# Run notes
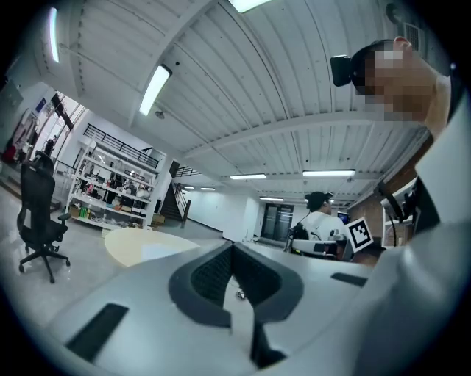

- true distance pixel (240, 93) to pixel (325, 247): 2.0 meters
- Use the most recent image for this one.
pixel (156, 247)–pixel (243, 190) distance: 4.8 meters
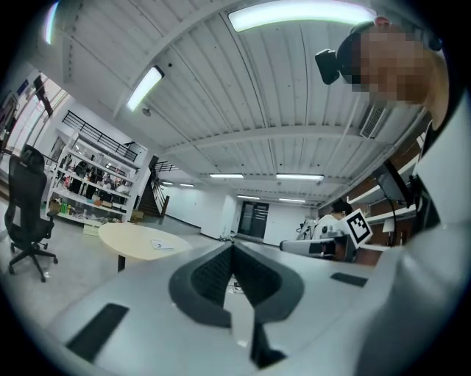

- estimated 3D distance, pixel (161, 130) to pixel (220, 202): 3.9 meters
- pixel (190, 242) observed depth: 3.7 meters
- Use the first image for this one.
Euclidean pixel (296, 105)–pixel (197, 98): 1.6 meters
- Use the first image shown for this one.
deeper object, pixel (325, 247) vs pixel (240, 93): Pixel (240, 93)
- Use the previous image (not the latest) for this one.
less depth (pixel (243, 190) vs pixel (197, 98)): Pixel (197, 98)
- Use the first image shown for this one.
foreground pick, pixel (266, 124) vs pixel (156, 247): Pixel (156, 247)
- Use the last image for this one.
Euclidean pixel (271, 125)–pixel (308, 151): 1.1 meters
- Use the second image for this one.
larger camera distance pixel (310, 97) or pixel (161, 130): Pixel (161, 130)
